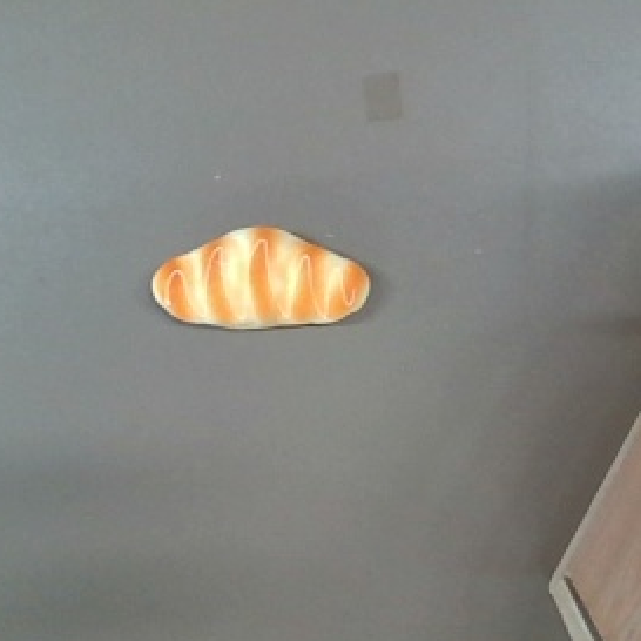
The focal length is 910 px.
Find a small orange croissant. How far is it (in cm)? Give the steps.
Location: (252, 278)
Opposite edges: (153, 277), (367, 277)
Apparent size = 367 - 153 = 214 px
Physical size: about 13.3 cm
Depth = focal length * physical size / apparent size = 910 * 13.3 / 214 = 56.6 cm
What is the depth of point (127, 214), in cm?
59.2
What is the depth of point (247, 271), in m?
0.557
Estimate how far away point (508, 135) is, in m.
0.580
